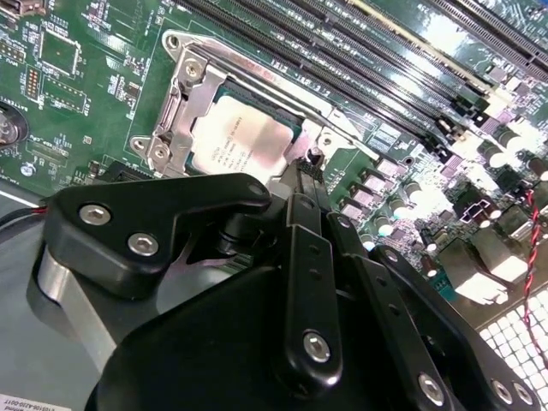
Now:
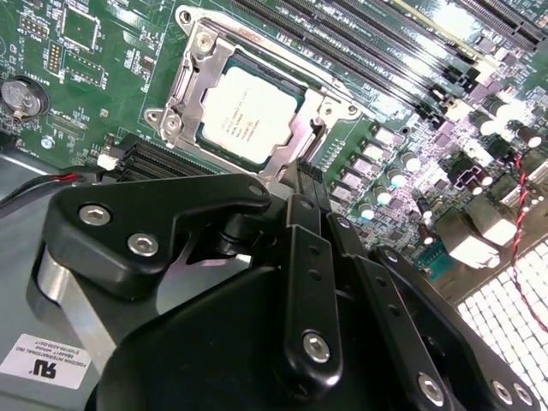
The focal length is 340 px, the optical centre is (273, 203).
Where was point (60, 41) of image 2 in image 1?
[38, 66]
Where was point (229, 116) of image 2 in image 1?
[220, 146]
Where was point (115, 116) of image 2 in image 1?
[99, 143]
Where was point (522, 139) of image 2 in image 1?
[533, 171]
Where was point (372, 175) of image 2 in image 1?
[373, 205]
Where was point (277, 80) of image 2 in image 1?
[273, 108]
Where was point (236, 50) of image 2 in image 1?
[228, 77]
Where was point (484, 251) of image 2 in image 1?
[491, 287]
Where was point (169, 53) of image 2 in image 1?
[156, 79]
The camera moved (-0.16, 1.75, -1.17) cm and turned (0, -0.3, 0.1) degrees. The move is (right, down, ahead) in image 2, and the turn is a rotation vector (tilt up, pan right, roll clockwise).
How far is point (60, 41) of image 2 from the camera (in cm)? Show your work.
Same point in image 1: (38, 66)
Lens distortion: small
Corrected for the turn = (38, 66) rotated by (0, 0.3, -0.1) degrees = (40, 67)
Parallax in y = 67 − 41 = 26 px
Pixels from centre = 67 − 203 = -136 px
Depth = (focal length × move down − pixels from centre × move ahead) / parallax = (340 × 1.75 − (-136) × (-1.17)) / 26 = (595 − 159.12) / 26 = 435.88 / 26 = 16.8 cm
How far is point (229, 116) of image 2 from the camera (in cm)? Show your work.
Same point in image 1: (220, 146)
Lens distortion: small
Corrected for the turn = (220, 146) rotated by (0, 0.3, -0.1) degrees = (222, 146)
Parallax in y = 146 − 116 = 30 px
Pixels from centre = 146 − 203 = -57 px
Depth = (focal length × move down − pixels from centre × move ahead) / parallax = (340 × 1.75 − (-57) × (-1.17)) / 30 = (595 − 66.69) / 30 = 528.31 / 30 = 17.6 cm
